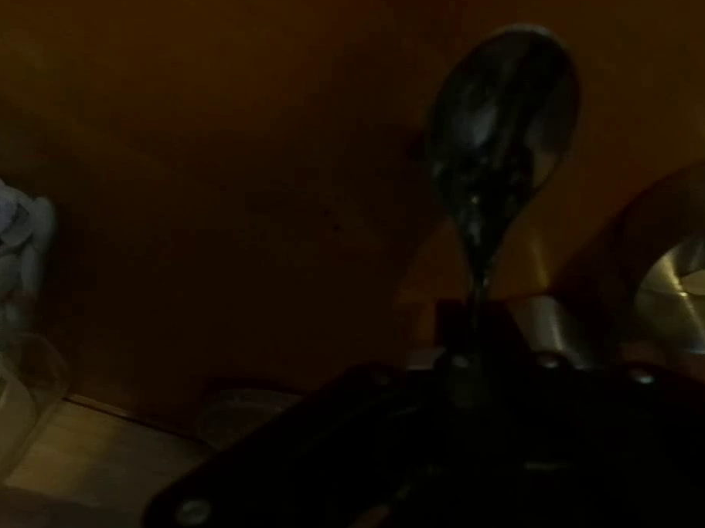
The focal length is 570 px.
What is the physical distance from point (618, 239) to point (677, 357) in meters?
0.086

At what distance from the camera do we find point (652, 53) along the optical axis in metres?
0.143

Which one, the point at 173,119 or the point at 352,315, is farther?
the point at 352,315

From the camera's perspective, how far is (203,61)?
15.0 cm

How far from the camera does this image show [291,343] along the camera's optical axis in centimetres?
23.6

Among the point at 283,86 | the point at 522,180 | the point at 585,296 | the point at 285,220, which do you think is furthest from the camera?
the point at 585,296

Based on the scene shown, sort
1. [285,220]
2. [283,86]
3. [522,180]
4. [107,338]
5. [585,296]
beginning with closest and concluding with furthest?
[522,180], [283,86], [285,220], [585,296], [107,338]

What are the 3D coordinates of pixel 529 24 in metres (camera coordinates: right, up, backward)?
(0.044, 0.060, -0.139)

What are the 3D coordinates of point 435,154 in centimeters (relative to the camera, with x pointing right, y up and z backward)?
(2.0, 2.7, -13.7)

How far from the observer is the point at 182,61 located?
0.492 feet

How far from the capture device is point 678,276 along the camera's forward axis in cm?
18.6

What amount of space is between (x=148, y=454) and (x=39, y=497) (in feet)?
0.153

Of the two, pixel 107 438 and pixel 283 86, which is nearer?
pixel 283 86

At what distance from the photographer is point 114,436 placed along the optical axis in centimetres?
26.5

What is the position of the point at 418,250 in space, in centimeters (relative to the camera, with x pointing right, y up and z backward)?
(2.3, 0.5, -19.6)

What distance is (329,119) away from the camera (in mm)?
160

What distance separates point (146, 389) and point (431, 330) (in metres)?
0.133

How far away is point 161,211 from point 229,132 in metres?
0.041

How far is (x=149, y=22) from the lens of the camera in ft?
0.469

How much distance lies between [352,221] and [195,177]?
5.1 cm

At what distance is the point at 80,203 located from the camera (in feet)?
0.608

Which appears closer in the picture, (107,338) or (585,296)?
(585,296)

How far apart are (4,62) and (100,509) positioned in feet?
0.603
